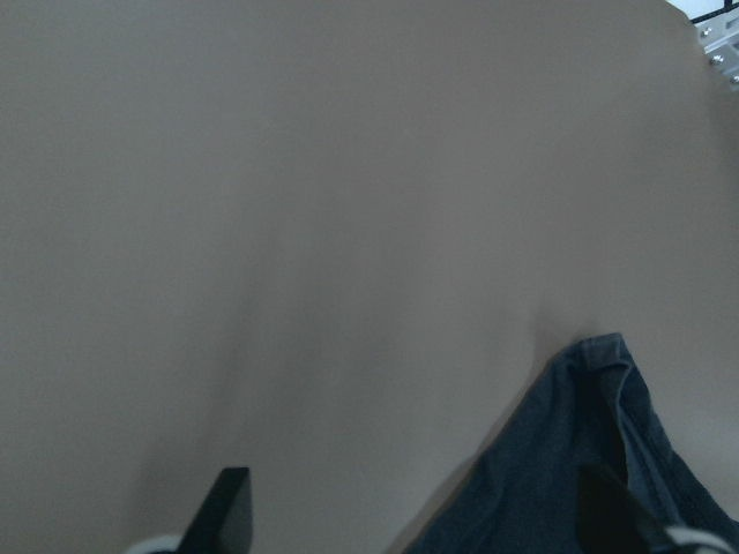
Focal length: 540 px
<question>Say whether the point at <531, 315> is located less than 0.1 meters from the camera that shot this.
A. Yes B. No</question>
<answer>B</answer>
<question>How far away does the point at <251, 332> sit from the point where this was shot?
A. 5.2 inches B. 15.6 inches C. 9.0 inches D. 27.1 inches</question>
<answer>C</answer>
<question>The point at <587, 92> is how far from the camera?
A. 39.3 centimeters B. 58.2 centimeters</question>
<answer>A</answer>
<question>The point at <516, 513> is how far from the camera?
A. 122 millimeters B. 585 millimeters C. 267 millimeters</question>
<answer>C</answer>
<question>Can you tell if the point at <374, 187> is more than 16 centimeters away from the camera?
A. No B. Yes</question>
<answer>B</answer>
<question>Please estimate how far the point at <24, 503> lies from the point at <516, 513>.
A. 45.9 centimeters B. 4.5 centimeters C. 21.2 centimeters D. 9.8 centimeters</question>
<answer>C</answer>
